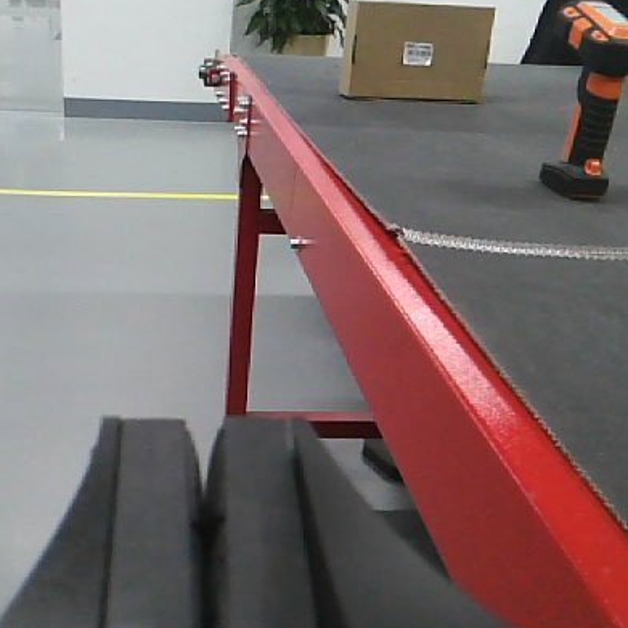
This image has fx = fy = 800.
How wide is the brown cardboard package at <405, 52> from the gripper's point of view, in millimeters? 129
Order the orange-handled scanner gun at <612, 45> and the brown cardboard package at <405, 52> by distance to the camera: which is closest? orange-handled scanner gun
